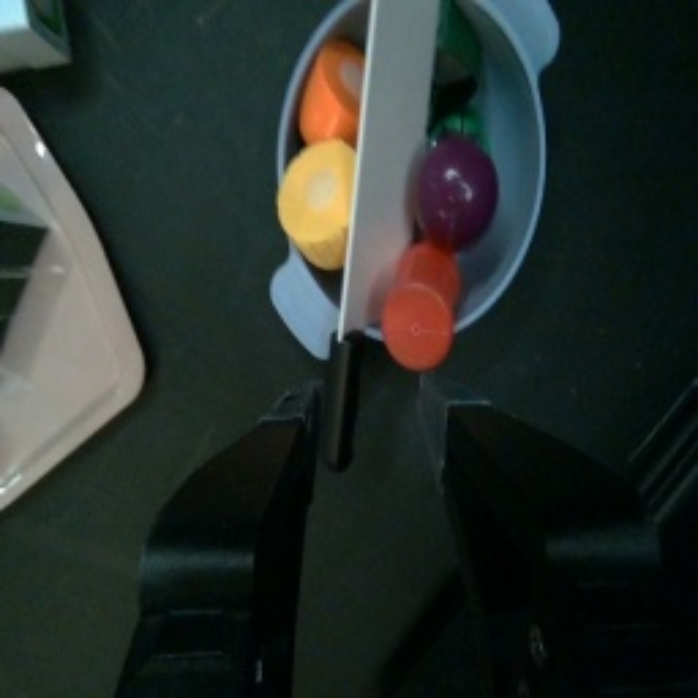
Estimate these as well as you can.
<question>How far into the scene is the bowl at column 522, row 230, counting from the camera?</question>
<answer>I'd estimate 192 mm.</answer>
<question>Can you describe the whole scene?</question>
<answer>A pale blue-grey oval container with handles sits on a dark surface, holding colourful toy-like food pieces in orange, yellow, red, purple and green. A knife with a black handle lies across the container, its handle pointing toward a pair of black gripper fingers. Part of a pale pinkish tray is visible on the left.</answer>
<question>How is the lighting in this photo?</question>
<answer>The lighting is dim, leaving much of the scene dark.</answer>
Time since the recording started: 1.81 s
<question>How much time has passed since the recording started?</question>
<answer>1.81 seconds have passed since the recording started.</answer>
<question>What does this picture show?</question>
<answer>It shows a black gripper near a knife that rests across an oval container of colourful toy-like food pieces.</answer>
